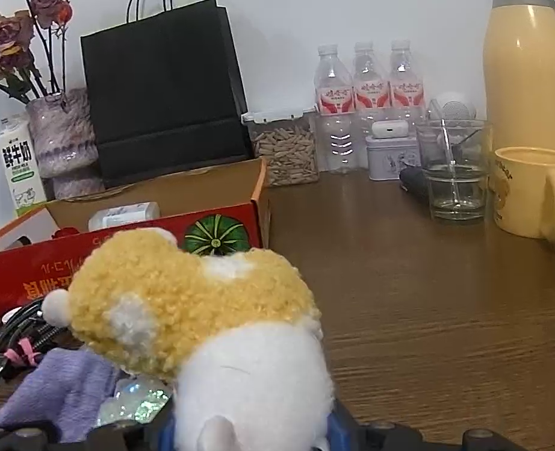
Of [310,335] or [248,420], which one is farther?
[310,335]

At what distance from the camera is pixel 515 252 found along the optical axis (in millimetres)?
373

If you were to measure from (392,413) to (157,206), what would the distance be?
17.39 inches

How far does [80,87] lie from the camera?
76.6cm

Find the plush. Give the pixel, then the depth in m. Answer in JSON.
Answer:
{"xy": [230, 382], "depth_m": 0.116}

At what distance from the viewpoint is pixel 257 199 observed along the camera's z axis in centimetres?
38.1

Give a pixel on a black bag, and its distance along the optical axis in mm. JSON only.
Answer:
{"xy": [163, 86], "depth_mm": 691}

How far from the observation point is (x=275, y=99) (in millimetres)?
789

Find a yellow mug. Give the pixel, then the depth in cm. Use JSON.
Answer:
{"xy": [533, 191], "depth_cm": 38.1}

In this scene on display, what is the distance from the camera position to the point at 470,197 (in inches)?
17.88

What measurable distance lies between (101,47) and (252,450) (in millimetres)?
743

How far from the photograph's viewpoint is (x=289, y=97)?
786 millimetres

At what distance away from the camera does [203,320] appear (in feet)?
0.453

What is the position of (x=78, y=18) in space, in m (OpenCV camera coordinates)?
(-0.378, -0.422, 0.756)

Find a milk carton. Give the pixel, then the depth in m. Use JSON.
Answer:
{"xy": [15, 165], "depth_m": 0.760}

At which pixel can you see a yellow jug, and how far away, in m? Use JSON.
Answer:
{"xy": [537, 68], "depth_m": 0.442}

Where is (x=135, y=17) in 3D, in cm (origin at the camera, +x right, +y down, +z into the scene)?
(-25.5, -39.8, 74.5)

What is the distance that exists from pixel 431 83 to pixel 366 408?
0.680 m

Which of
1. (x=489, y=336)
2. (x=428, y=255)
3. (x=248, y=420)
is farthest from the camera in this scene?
(x=428, y=255)

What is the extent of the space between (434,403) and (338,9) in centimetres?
70.1

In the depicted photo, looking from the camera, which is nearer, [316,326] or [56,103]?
[316,326]

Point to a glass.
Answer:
(455,171)

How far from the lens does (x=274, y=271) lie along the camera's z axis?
0.495 ft
